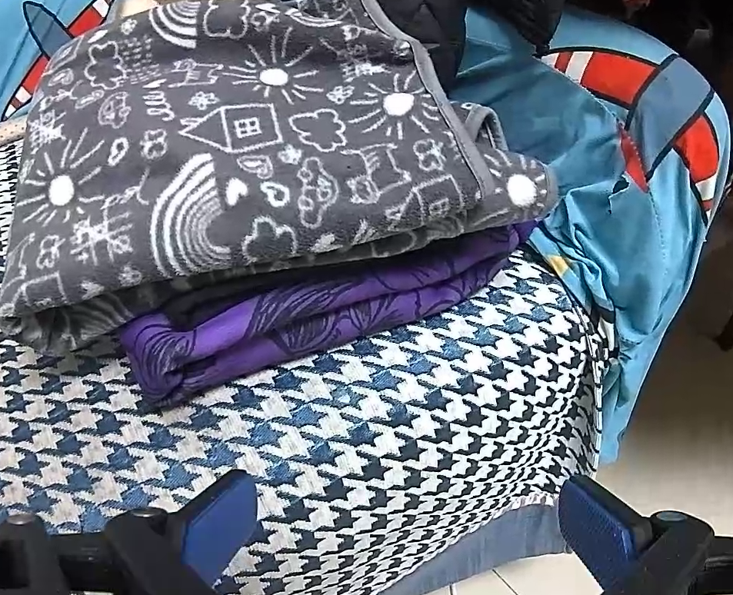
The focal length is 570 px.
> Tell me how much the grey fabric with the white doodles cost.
Can't tell from the photo.
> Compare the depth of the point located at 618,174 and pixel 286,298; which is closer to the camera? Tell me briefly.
Closer: pixel 286,298
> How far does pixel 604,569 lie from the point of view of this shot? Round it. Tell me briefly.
10 cm or so.
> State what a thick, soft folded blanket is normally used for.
It is normally used to keep a person warm.
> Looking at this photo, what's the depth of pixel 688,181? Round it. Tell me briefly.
Pixel 688,181 sits about 31 cm away.
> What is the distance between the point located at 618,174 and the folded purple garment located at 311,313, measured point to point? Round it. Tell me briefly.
It's about 21 cm.
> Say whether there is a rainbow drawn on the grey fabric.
Yes, the grey fabric has white rainbows drawn on it.
